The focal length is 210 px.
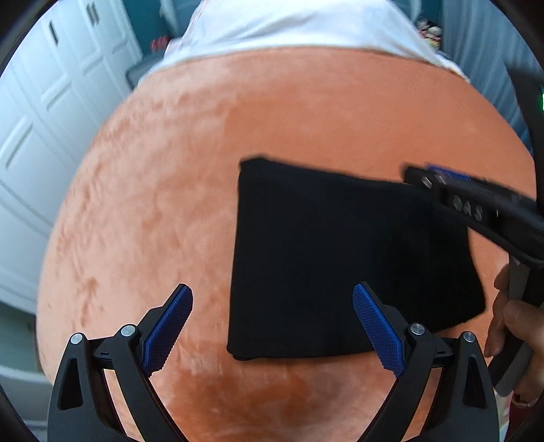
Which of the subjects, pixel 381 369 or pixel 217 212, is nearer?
pixel 381 369

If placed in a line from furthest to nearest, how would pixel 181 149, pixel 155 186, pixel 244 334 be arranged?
pixel 181 149 → pixel 155 186 → pixel 244 334

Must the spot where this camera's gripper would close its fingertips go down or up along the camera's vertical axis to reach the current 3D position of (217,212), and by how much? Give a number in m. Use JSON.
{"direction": "up", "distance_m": 0.056}

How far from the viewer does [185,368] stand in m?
0.182

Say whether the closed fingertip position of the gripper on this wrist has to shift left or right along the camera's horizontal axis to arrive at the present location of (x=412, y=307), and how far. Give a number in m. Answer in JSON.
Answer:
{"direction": "right", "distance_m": 0.144}

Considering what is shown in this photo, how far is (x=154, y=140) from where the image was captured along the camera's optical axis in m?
0.376

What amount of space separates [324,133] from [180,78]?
605 millimetres

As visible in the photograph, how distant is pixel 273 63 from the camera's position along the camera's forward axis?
51.8 cm

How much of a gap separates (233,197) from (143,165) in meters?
0.221

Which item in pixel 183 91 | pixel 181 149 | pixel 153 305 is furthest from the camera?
pixel 183 91

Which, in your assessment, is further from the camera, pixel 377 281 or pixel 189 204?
pixel 189 204

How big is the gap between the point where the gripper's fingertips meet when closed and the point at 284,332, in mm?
64

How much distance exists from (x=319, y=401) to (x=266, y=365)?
6.9cm

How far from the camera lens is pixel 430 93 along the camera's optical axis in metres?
0.417

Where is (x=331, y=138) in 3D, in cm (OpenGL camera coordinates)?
(9.7, 14.9, -32.0)

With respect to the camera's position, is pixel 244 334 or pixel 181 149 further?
pixel 181 149

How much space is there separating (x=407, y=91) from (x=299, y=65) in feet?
1.075

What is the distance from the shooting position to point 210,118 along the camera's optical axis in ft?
1.262

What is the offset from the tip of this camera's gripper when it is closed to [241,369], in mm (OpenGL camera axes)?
(-33, -110, -50)

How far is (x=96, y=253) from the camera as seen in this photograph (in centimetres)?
26.0

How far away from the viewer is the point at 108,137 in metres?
0.430

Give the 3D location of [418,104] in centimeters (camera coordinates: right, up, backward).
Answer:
(37.2, 31.8, -37.5)

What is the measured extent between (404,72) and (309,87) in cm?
45.5

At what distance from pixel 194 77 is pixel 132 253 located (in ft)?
1.981

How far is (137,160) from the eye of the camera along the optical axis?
1.151 ft

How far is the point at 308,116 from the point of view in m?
0.355

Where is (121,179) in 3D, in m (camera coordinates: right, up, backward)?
(-0.302, 0.099, -0.332)
